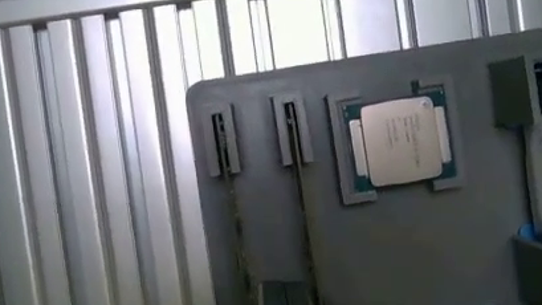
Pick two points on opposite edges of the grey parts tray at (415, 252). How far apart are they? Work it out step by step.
Real size ≈ 17.3 cm
Edge pixels: (205, 226), (526, 183)
Apparent size = √((526 − 205)² + (226 − 183)²) = 324 px
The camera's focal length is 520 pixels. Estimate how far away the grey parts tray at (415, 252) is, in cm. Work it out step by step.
Depth = focal length × real size / apparent size = 520 × 17.3 / 324 = 27.8 cm
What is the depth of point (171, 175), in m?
0.288
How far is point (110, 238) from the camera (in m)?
0.288
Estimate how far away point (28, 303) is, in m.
0.288
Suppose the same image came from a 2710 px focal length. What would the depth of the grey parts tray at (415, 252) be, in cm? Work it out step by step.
Depth = focal length × real size / apparent size = 2710 × 17.3 / 324 = 144.7 cm
